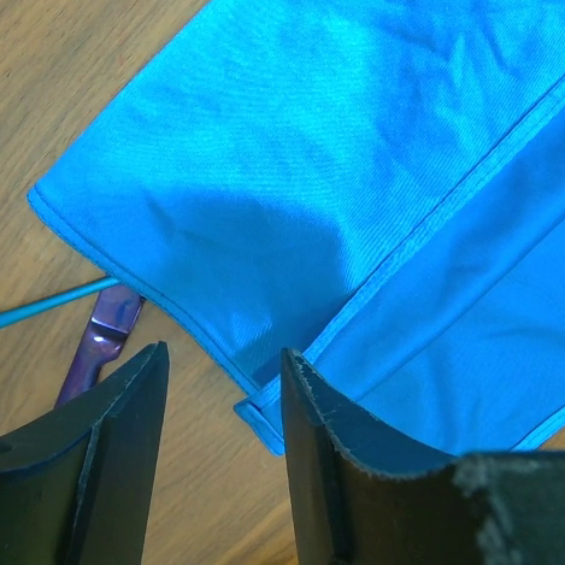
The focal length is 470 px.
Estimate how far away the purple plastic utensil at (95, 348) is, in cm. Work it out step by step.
Actual span ≈ 1.7 cm
Opposite edges: (80, 342), (116, 357)
Span in the image = √((116 − 80)² + (357 − 342)²) = 39 px
Distance from the camera = focal length × actual span / span in the image = 470 × 1.7 / 39 = 20.5 cm
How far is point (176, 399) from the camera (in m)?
0.226
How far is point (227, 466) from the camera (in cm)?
23.6
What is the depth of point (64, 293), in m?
0.210
